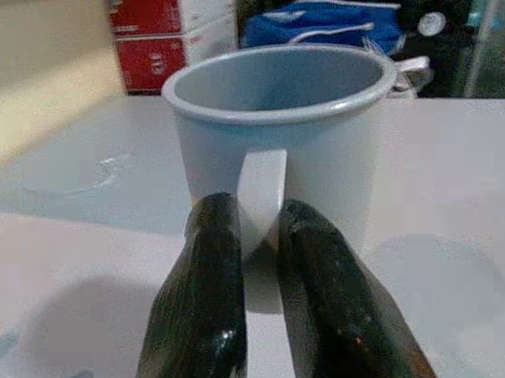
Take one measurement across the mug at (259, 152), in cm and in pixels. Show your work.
Actual size: about 6.5 cm
Edges: (183, 159), (376, 142)
Size in pixels = sqrt((376 - 183)^2 + (159 - 142)^2) = 194 px
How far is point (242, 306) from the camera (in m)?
0.060
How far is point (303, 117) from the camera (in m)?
0.098
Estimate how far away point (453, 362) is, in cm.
20.5
